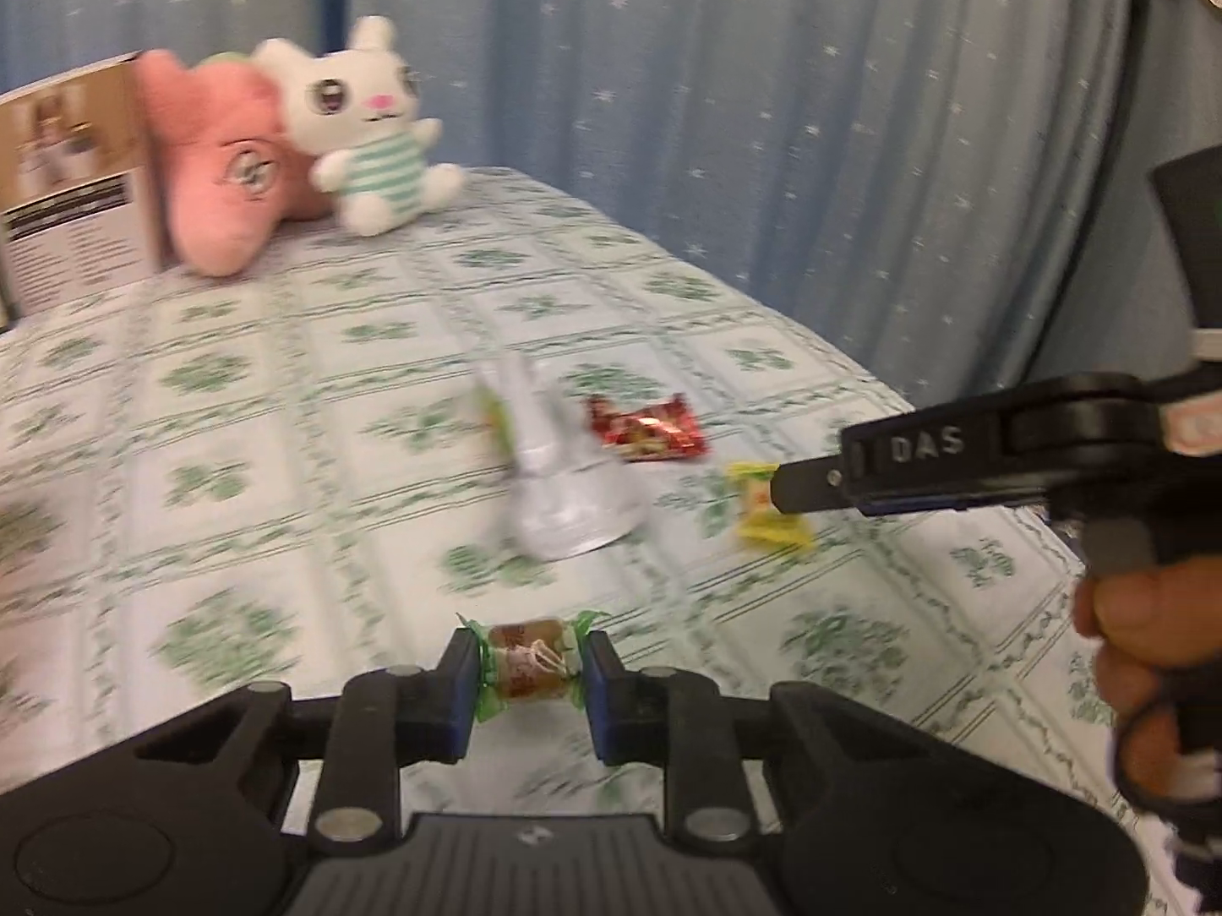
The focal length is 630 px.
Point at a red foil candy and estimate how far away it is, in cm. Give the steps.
Pixel: (661, 431)
Opposite edges: (592, 428), (698, 426)
Span in the image = √((698 - 592)² + (428 - 426)²) = 106 px
True span ≈ 4.8 cm
Depth = focal length · true span / span in the image = 630 · 4.8 / 106 = 28.5 cm
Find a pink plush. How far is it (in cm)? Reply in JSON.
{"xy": [234, 176], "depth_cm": 39.6}
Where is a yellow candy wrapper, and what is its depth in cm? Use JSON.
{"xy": [793, 538], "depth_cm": 23.4}
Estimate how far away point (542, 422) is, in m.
0.255
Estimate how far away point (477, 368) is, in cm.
31.6
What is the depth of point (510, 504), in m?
0.245
